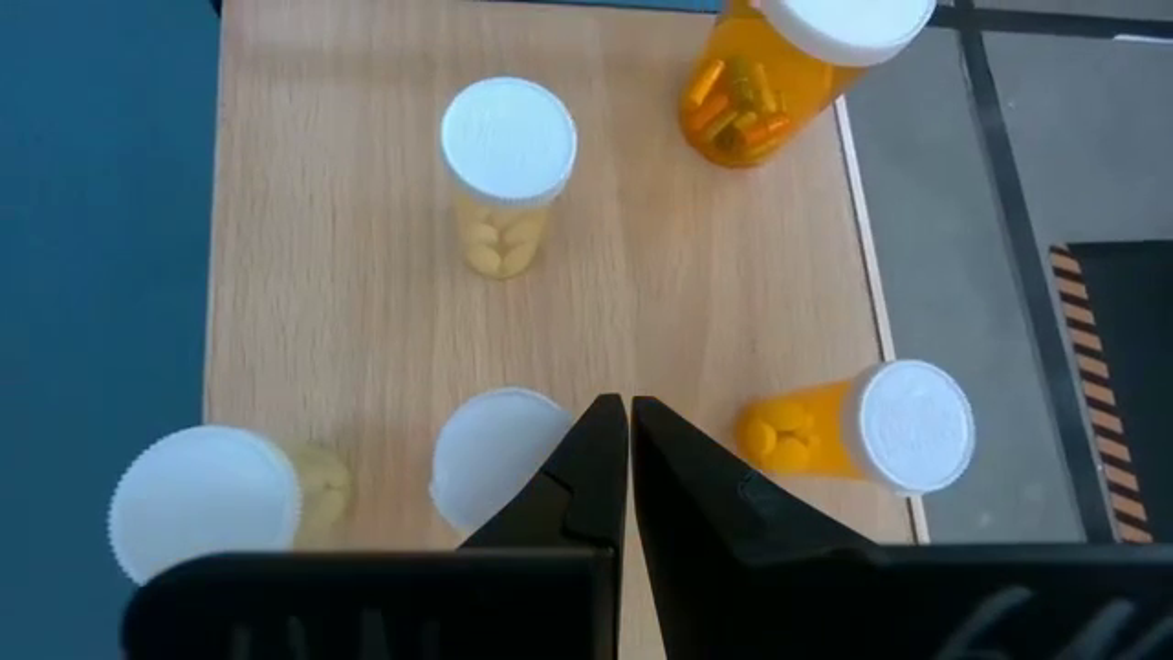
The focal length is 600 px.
**Question:** In image pixel coordinates, with x growing rightward, does the orange bottle seen at [792, 48] have a smaller x value than the white cap seen at [506, 127]?
**Answer:** no

**Question:** Someone meant to say 'the left one' of the white cap seen at [506, 127] and the orange bottle seen at [792, 48], as the camera sees them, but said 'the right one' by mistake. Which did they intend, the white cap seen at [506, 127] or the orange bottle seen at [792, 48]?
**Answer:** the white cap

